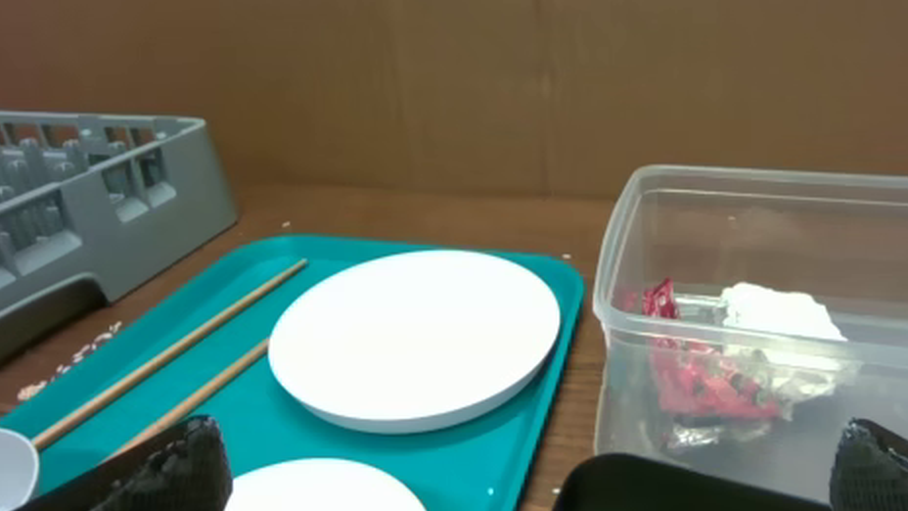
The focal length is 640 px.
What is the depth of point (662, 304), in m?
0.397
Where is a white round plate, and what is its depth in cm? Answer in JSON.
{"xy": [411, 339], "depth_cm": 42.0}
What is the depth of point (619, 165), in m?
0.616
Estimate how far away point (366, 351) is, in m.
0.410
